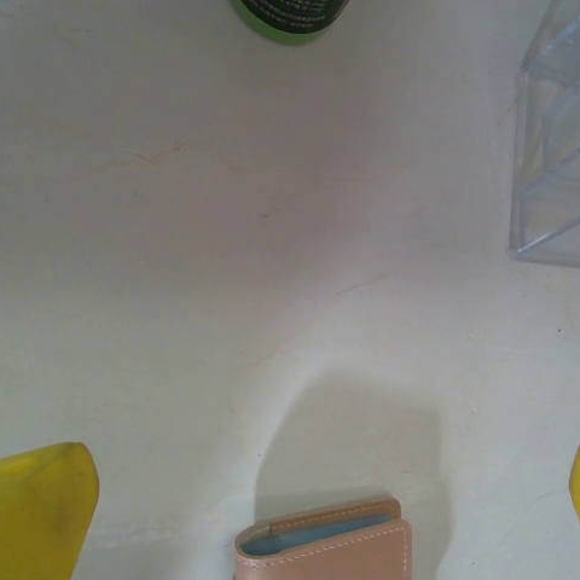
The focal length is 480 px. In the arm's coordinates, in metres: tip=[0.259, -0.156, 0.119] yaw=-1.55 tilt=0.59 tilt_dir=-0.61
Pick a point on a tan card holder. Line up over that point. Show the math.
Tan card holder: pixel (354, 540)
Spot straight below the gripper: (236, 381)
Offset right in the image ≈ 0.043 m
Offset up in the image ≈ -0.064 m
Image right, in the arm's axes = (cos(yaw), sin(yaw)) = (cos(-1.55), sin(-1.55)) = (0.021, -1.000)
Image up, in the arm's axes = (-sin(yaw), cos(yaw)) = (1.000, 0.021)
Move = offset right × image right + offset up × image up = 0.043 × (0.021, -1.000) + (-0.064) × (1.000, 0.021) = (-0.063, -0.044) m
Target = tip + move = (0.259, -0.156) + (-0.063, -0.044) = (0.196, -0.200) m
Length of the move = √((-0.063)² + (-0.044)²) = 0.077 m
Lined up to begin with (within 0.02 m)? 0.077 ≥ 0.02, so no
